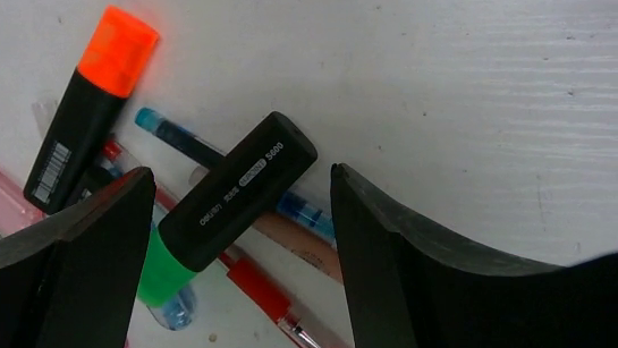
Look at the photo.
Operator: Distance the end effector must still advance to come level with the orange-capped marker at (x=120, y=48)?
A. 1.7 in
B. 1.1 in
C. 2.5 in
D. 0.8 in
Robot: C
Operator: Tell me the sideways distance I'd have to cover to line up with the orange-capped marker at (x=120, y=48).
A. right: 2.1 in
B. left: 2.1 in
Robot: B
